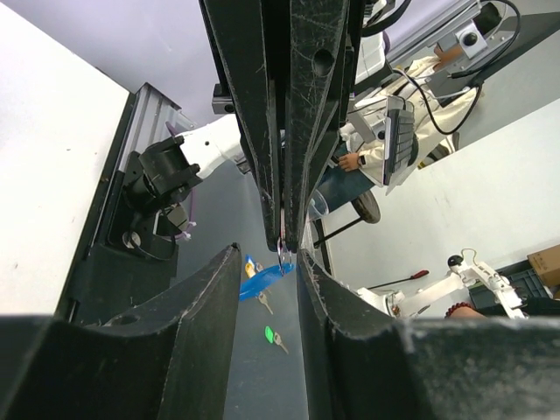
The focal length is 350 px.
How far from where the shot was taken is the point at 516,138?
215.6 cm

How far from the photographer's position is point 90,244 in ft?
1.592

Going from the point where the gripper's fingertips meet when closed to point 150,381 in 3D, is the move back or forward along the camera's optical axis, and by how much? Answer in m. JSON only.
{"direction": "back", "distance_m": 0.095}

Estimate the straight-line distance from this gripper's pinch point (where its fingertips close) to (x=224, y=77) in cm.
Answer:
8.1

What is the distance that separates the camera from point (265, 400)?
0.609 meters

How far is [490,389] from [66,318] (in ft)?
1.614

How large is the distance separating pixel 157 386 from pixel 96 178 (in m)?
0.560

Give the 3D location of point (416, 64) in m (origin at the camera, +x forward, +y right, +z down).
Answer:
(0.704, 0.286, -0.309)

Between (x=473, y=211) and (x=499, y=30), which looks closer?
(x=499, y=30)

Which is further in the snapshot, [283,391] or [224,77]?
[283,391]

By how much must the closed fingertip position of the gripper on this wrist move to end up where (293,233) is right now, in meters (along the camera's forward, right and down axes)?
(0.002, 0.012, -0.009)

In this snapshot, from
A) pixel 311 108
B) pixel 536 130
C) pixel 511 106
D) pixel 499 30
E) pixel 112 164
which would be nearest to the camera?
pixel 311 108

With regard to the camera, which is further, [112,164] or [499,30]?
[499,30]

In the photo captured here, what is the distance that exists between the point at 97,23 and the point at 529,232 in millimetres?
2214

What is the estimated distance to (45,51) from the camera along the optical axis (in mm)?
574

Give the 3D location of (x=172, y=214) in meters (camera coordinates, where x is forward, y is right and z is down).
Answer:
(0.629, -0.193, 0.002)

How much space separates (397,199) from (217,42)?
2.558 meters

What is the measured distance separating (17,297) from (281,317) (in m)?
0.489

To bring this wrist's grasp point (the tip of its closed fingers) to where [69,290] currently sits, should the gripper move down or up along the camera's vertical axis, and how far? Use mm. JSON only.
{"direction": "down", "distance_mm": 81}

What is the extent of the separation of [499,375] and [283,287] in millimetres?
787

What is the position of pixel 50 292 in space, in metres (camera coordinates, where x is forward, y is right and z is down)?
(0.416, -0.279, 0.096)

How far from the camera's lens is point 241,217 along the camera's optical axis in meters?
0.801

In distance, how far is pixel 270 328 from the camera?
70.4cm

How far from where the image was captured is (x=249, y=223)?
81.6 cm

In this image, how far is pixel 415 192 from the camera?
96.73 inches

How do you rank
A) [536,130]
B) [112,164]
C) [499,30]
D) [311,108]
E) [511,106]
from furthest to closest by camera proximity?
1. [511,106]
2. [536,130]
3. [499,30]
4. [112,164]
5. [311,108]

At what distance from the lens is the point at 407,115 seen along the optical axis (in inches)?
29.17
